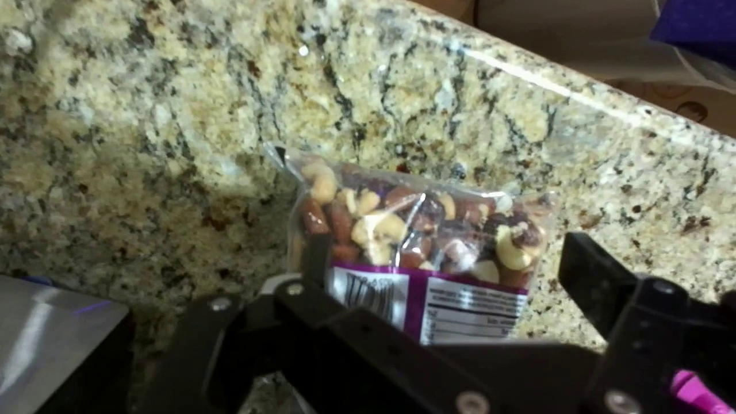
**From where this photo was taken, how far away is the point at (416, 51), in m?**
Roughly 0.196 meters from the viewpoint.

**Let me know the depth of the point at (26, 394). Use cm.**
Somewhere near 14.2 centimeters.

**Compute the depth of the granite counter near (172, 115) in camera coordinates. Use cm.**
It's roughly 20.1 centimeters from the lens.

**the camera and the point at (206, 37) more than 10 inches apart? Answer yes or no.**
no

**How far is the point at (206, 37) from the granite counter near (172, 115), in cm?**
It comes to 4.0 centimeters.

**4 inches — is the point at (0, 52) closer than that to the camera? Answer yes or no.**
no

